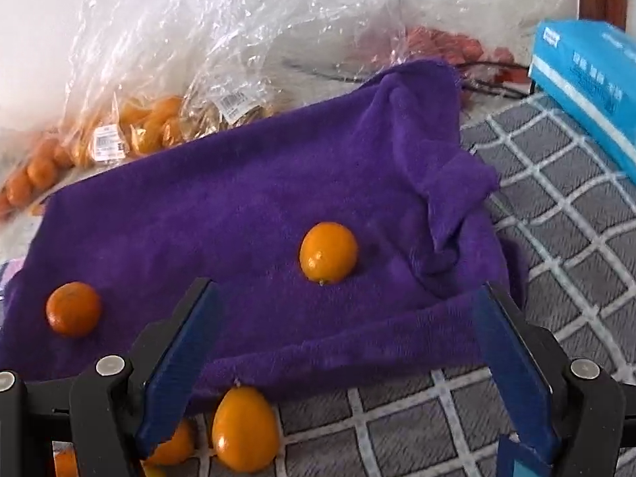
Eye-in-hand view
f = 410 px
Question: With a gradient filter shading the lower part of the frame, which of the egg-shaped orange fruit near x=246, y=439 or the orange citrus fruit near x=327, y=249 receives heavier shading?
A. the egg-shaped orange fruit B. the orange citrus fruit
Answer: A.

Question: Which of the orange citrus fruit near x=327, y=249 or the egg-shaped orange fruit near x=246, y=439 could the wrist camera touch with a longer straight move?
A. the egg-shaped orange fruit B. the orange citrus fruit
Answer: B.

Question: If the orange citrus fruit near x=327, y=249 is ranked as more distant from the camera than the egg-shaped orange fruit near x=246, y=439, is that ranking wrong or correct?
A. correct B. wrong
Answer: A.

